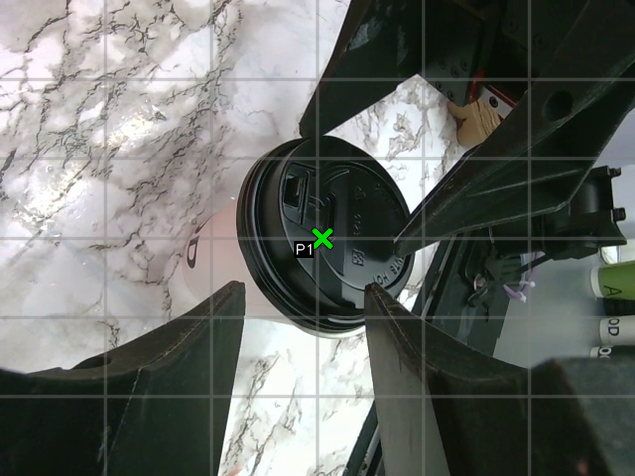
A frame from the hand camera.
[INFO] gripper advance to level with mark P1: 2 cm
